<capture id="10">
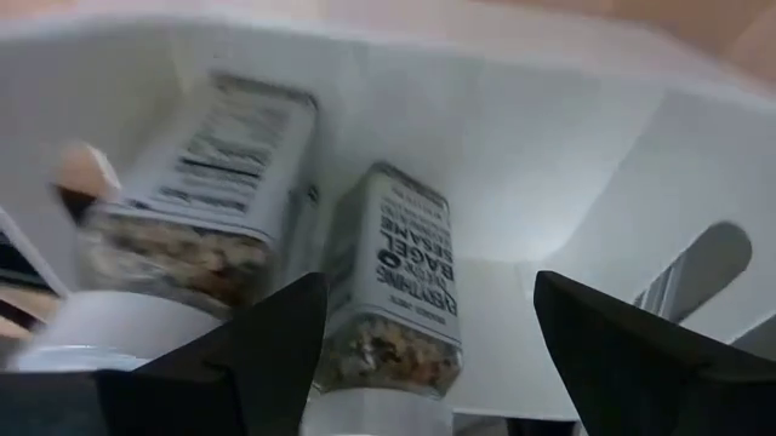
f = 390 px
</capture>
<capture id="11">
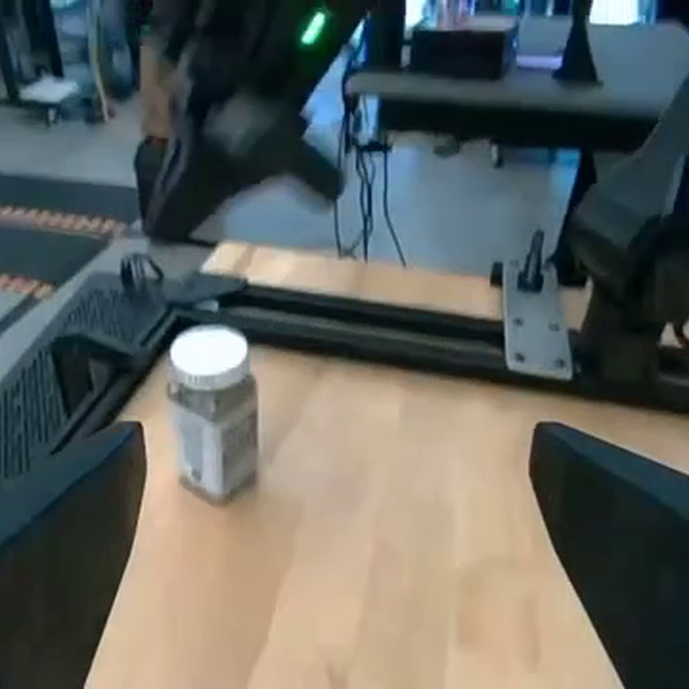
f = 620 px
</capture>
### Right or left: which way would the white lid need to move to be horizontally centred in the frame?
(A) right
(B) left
A

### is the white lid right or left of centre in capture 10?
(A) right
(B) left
B

